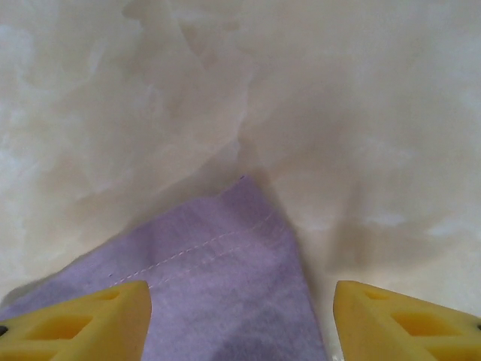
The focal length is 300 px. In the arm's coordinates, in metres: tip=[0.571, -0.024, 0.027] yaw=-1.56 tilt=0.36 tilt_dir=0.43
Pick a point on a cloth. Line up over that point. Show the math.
Cloth: pixel (218, 261)
Spot straight below the gripper: (247, 277)
Error right in the image ≈ -0.011 m
Error up in the image ≈ 0.006 m
Image right, in the arm's axes = (cos(yaw), sin(yaw)) = (cos(-1.56), sin(-1.56)) = (0.011, -1.000)
Image up, in the arm's axes = (-sin(yaw), cos(yaw)) = (1.000, 0.011)
Move = error right × image right + error up × image up = -0.011 × (0.011, -1.000) + 0.006 × (1.000, 0.011) = (0.006, 0.011) m
Target = tip + move = (0.571, -0.024) + (0.006, 0.011) = (0.577, -0.013) m
Distance to move = √(0.006² + 0.011²) = 0.013 m
Lined up before moving (within 0.02 m)? 0.013 < 0.02, so yes
